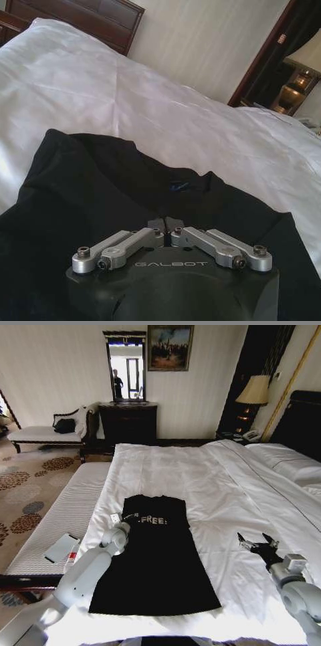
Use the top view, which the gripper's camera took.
The black fabric at (88, 200) is how far from the camera, in cm? A rough figure will do. Just the number.
27
How far back from the lens is point (256, 218), in cm? A rough figure will do. Just the number.
46
is the camera less than 100 cm away from point (233, 64)
(yes/no)
no
please estimate depth for point (125, 58)
I need it in cm. A rough figure will do. Just the number.
123
Given point (256, 68) and point (145, 204), return the one closer to the camera.
point (145, 204)
Guess how far point (149, 207) is from the lens. I need it in cm. A rough figure will do. Just the number.
33
